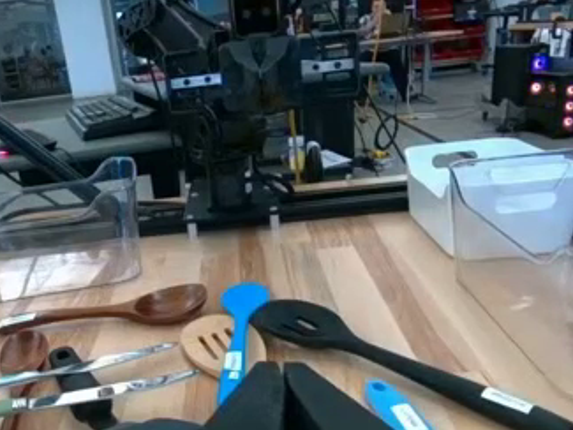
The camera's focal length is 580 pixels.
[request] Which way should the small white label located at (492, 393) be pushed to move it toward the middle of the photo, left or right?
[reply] Left.
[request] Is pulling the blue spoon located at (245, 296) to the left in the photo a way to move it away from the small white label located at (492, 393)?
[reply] Yes.
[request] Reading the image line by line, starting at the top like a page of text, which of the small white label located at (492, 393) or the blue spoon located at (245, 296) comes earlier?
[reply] The blue spoon.
